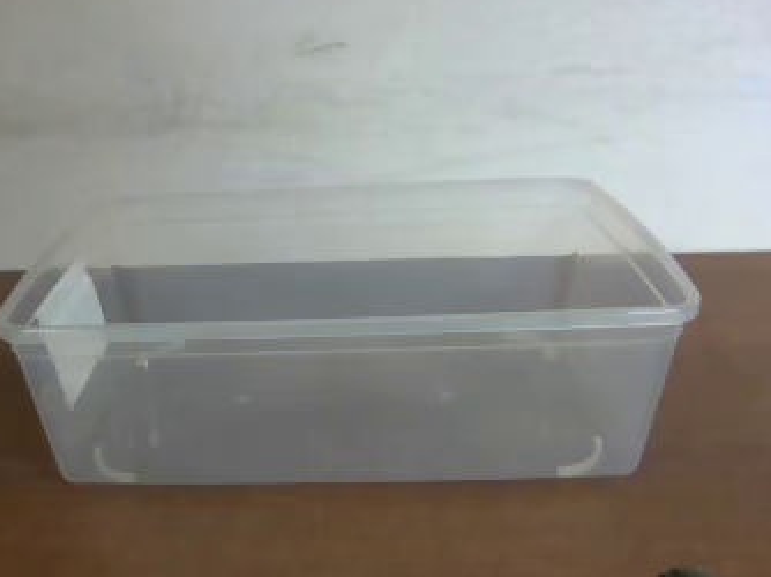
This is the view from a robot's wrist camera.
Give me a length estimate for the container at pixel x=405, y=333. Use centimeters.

29.6

